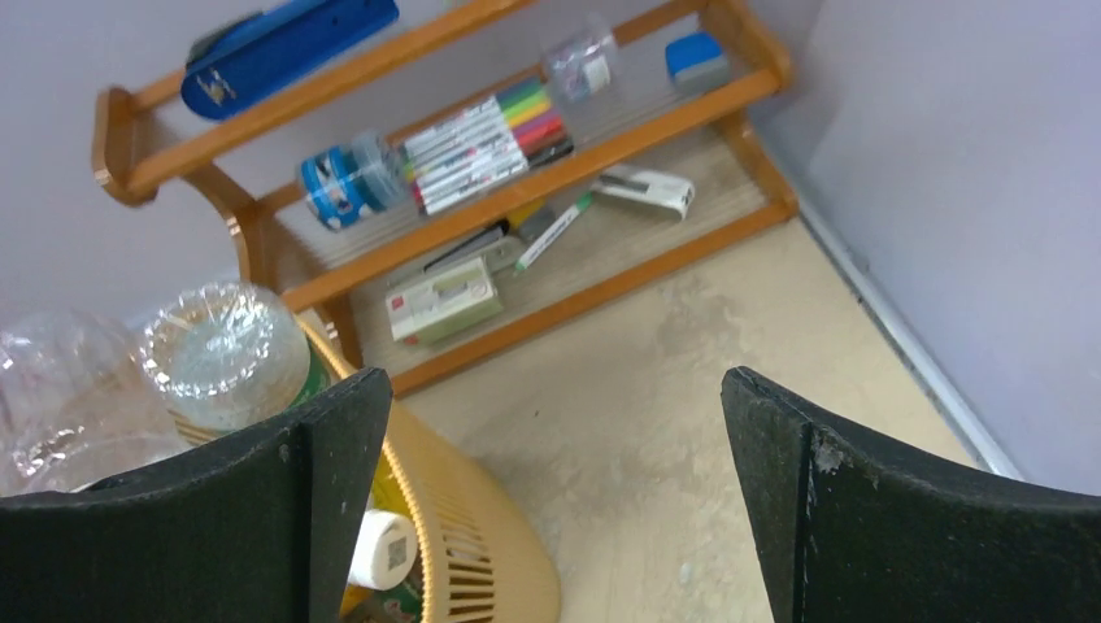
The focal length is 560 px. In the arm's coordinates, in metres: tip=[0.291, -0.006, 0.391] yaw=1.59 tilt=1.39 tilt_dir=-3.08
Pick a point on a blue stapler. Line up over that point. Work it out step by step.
Blue stapler: at (273, 44)
Where the gripper would land: (675, 542)
Offset right in the picture ≈ -0.209 m
Offset up in the picture ≈ 0.281 m
Picture right, in the arm's axes = (cos(yaw), sin(yaw)) = (cos(1.59), sin(1.59)) = (-0.019, 1.000)
Picture up, in the arm's axes = (-sin(yaw), cos(yaw)) = (-1.000, -0.019)
Move = offset right * picture right + offset up * picture up = -0.209 * (-0.019, 1.000) + 0.281 * (-1.000, -0.019) = (-0.277, -0.214) m
Goal = tip + move = (0.291, -0.006) + (-0.277, -0.214) = (0.014, -0.220) m
Length of the move = sqrt((-0.277)^2 + (-0.214)^2) = 0.350 m
Lined up already (within 0.02 m)? 0.350 >= 0.02, so no
